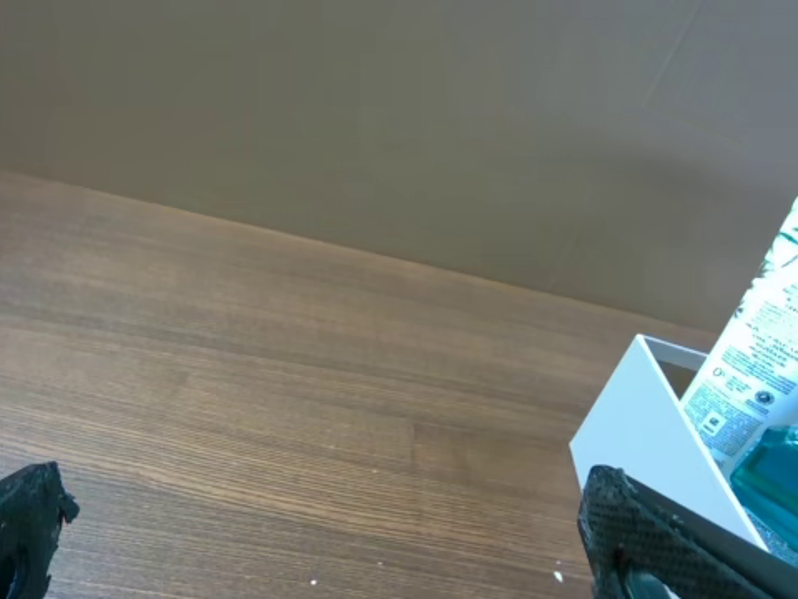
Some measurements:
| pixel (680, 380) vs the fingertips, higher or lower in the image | higher |
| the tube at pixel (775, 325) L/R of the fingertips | right |
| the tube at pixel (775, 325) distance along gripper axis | 18.9 cm |
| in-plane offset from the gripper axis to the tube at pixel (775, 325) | right: 25.1 cm and down: 7.0 cm |
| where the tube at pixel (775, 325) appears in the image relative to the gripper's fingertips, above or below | above |
